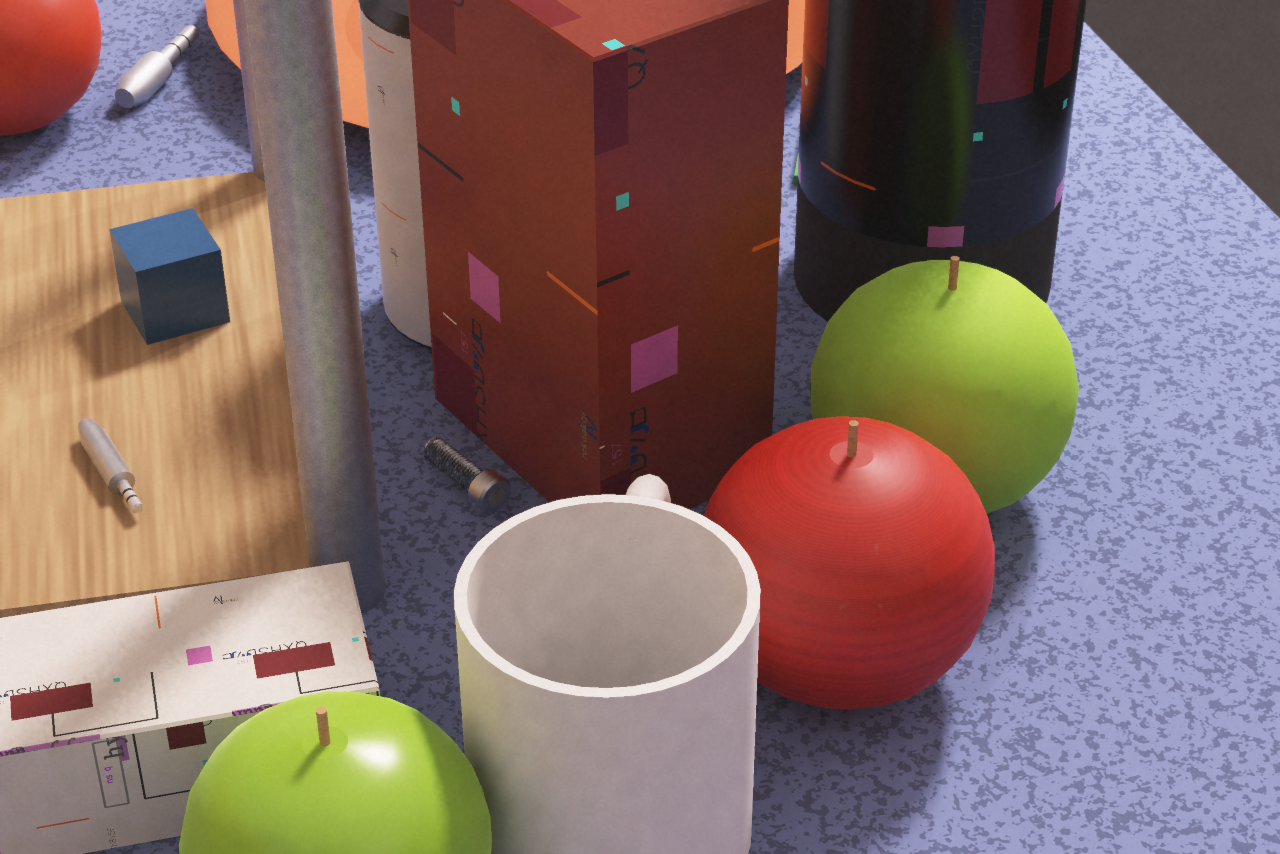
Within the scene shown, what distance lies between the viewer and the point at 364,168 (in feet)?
2.858

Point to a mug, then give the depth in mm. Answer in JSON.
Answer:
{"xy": [611, 628], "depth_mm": 613}

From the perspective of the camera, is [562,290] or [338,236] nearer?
[338,236]

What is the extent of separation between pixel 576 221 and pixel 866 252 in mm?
156

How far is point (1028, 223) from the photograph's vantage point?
0.761 m

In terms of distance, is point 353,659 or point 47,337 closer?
point 353,659

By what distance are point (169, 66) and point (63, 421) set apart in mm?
231

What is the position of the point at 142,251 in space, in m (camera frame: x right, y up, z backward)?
(-0.159, 0.056, -0.756)

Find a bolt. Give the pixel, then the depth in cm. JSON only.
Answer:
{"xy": [469, 476], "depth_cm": 71.2}

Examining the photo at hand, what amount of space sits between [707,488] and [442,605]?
0.295ft

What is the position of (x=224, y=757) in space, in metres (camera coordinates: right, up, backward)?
(-0.096, -0.076, -0.546)

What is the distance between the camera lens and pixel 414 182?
0.735 meters

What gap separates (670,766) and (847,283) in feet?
0.871

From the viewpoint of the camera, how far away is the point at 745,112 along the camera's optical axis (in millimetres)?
641

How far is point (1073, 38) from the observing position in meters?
0.733

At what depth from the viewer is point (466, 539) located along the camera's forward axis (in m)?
0.702

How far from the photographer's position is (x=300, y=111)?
0.576 metres

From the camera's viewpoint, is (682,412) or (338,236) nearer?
(338,236)

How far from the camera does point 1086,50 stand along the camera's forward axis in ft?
3.088
